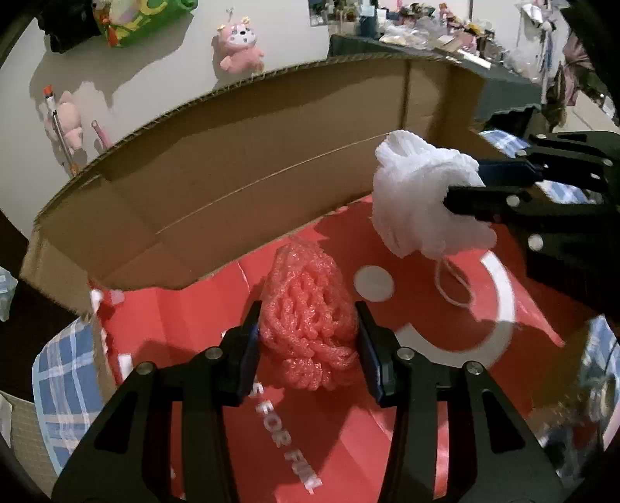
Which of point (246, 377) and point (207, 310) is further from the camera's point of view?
point (207, 310)

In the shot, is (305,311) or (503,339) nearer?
(305,311)

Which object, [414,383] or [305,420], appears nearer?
[414,383]

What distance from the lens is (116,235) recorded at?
0.121 metres

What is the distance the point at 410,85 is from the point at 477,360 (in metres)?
0.221

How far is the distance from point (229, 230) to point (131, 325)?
0.360ft

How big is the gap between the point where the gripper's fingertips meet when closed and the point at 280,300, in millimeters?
36

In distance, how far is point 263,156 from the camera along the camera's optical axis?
14.3 cm

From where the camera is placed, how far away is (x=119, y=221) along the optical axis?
0.381ft

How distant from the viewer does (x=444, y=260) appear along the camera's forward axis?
186mm

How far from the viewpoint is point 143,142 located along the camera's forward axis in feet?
0.310

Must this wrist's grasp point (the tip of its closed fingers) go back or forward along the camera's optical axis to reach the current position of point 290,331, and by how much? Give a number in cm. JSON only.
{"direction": "back", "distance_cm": 3.9}

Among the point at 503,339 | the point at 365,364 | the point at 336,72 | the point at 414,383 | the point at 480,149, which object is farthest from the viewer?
the point at 480,149

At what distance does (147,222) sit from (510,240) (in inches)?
12.07

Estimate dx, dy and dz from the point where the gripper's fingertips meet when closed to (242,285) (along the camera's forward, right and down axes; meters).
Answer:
(0.059, -0.053, -0.003)

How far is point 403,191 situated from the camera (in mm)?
131

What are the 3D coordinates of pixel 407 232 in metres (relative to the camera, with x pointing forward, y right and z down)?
(0.136, 0.060, -0.009)

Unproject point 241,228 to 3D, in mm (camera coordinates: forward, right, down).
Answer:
(182, -52, -15)

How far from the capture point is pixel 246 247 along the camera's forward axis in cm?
20.1

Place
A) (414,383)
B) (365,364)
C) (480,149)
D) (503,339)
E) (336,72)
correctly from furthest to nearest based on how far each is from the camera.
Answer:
(480,149) → (503,339) → (336,72) → (365,364) → (414,383)

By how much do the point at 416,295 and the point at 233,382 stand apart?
0.153 meters

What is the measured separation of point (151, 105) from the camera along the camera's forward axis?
656 mm

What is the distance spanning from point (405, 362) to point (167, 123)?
0.490ft

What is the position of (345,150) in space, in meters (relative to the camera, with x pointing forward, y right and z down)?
(0.172, 0.028, -0.074)

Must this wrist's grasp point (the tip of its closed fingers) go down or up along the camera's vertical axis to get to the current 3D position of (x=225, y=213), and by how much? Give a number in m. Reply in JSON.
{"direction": "up", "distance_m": 0.059}

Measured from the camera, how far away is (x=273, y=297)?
10.0cm

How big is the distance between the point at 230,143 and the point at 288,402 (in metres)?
0.170
